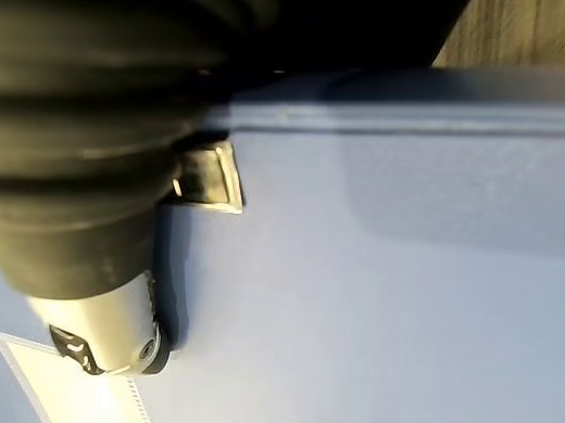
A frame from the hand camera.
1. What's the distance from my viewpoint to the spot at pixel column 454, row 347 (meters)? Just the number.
0.086
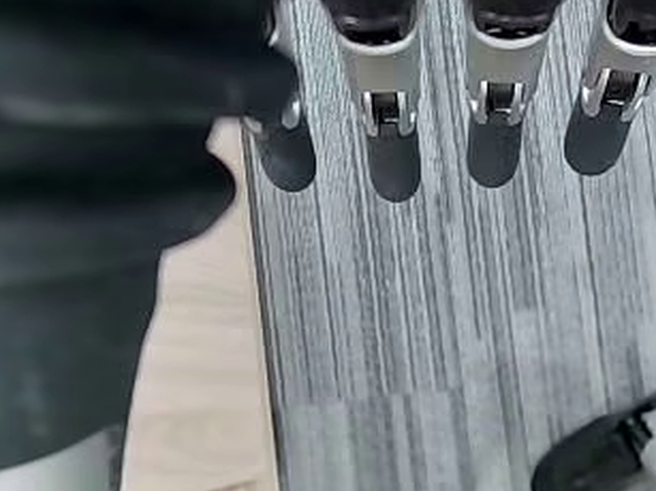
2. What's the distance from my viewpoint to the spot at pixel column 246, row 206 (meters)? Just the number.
0.711
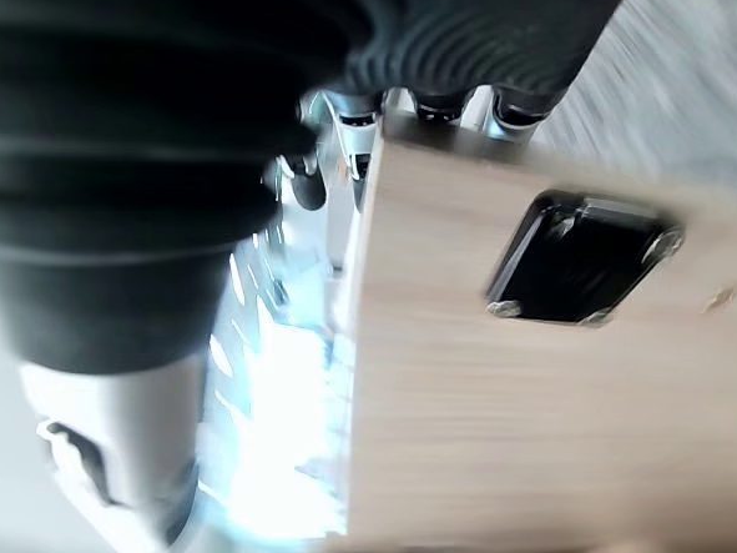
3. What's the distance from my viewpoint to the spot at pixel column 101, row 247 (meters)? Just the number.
0.066
